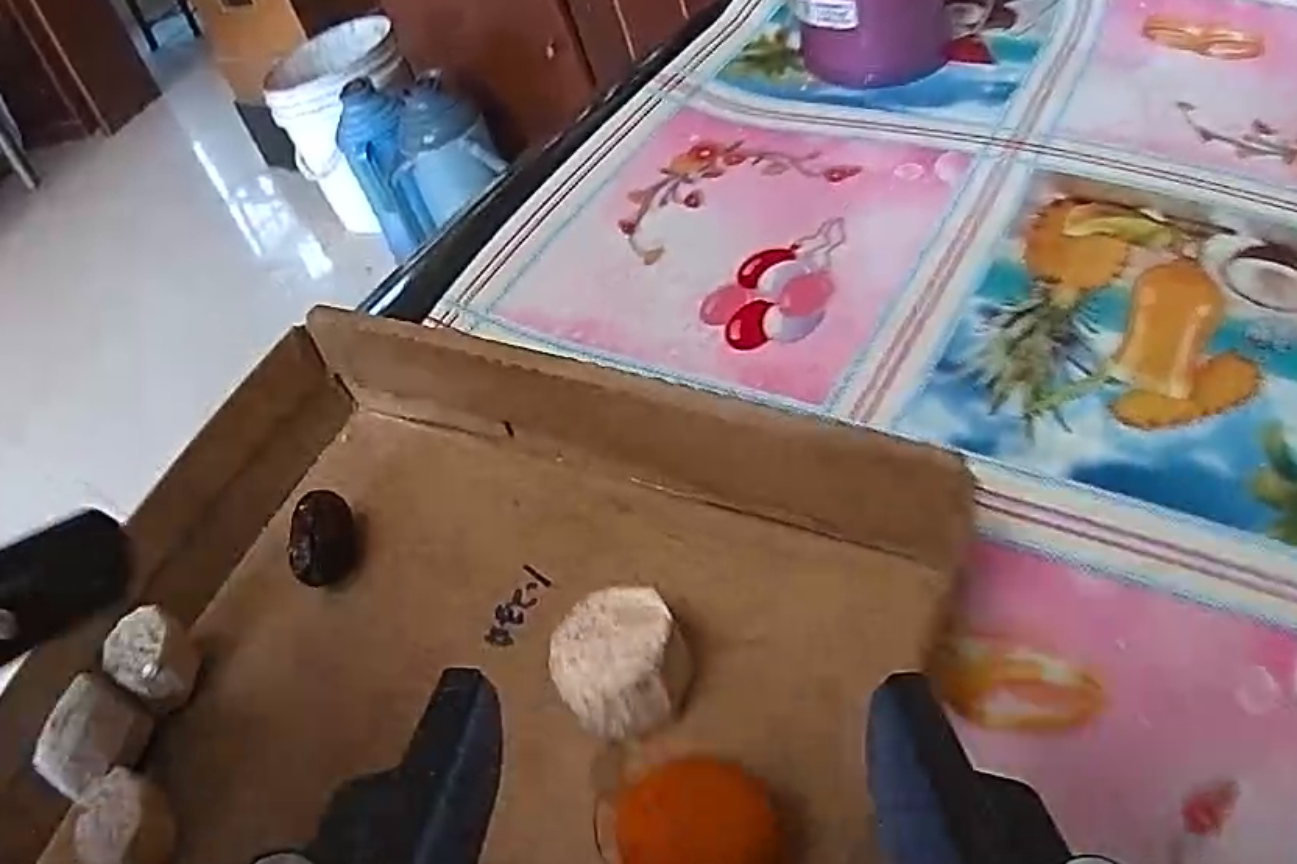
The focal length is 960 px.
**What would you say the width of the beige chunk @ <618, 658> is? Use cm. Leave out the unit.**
2.8

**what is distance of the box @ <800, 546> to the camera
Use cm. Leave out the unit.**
22.2

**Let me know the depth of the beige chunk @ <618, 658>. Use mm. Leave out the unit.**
189

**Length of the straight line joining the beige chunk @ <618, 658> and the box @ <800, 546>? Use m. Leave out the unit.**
0.055

